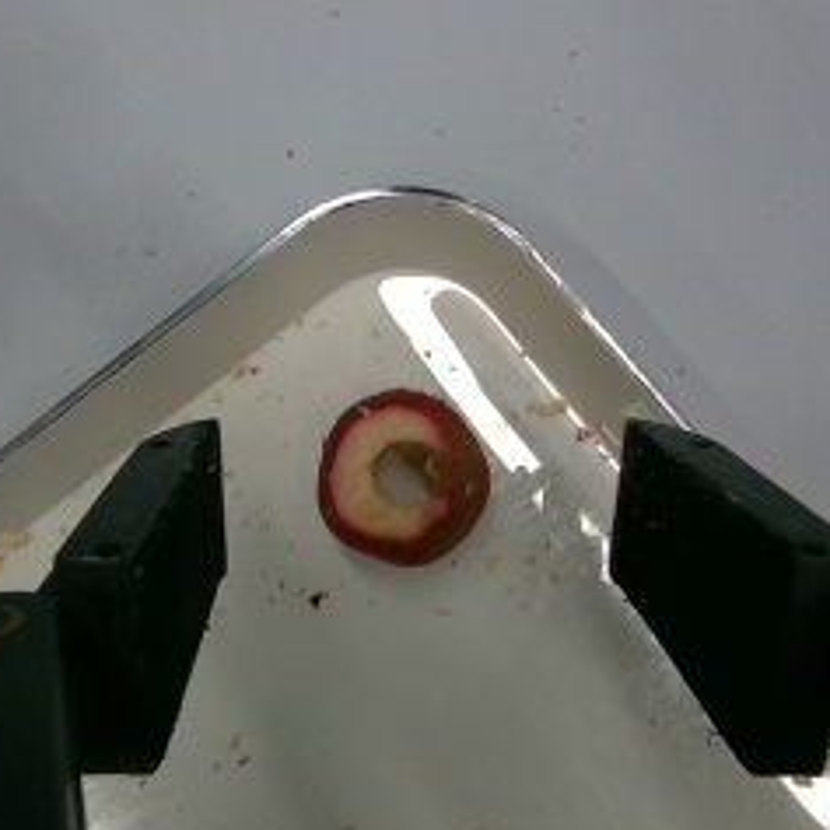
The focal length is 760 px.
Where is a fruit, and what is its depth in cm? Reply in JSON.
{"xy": [400, 471], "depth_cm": 12.4}
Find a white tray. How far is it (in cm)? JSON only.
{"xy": [450, 698], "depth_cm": 13.4}
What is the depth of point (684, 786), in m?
0.13
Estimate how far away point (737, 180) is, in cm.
14.4
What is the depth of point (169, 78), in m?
0.16
